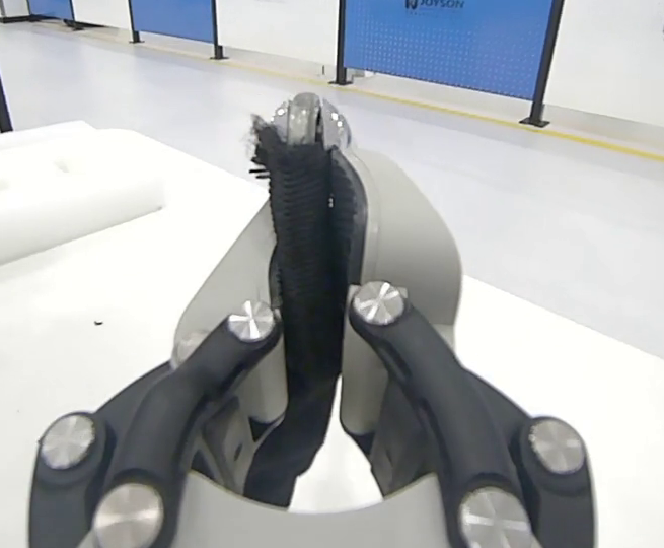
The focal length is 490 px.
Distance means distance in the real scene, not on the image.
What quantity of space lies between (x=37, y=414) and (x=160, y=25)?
14.090 ft

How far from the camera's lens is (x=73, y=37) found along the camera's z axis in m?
4.349

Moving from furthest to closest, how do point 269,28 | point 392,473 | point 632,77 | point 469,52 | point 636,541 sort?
point 269,28
point 469,52
point 632,77
point 636,541
point 392,473

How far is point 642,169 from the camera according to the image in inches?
87.79

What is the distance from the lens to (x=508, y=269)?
158.0 centimetres

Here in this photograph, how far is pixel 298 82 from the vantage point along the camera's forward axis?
347.7cm

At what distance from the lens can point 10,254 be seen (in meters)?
0.408

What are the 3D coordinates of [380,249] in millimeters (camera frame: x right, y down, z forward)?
(8, -4, 96)

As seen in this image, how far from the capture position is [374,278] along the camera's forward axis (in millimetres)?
97

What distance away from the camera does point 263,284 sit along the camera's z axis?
3.87 inches

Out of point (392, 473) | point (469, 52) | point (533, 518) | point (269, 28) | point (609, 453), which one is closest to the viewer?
point (533, 518)

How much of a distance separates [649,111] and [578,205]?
983mm

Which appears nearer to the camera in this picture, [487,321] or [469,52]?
[487,321]

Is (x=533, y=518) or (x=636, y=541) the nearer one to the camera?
(x=533, y=518)

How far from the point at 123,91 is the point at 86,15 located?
192.3cm

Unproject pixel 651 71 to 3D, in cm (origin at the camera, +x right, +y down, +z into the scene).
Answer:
(160.7, -100.0, 231.0)

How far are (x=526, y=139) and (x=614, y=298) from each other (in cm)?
133.6

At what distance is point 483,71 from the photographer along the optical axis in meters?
2.826

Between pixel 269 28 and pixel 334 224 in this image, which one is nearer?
pixel 334 224

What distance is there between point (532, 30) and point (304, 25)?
158.0cm

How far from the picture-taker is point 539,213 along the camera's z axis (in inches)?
74.07

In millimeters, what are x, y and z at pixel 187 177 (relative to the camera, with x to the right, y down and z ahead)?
(-181, -111, 567)

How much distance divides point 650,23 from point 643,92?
0.344m
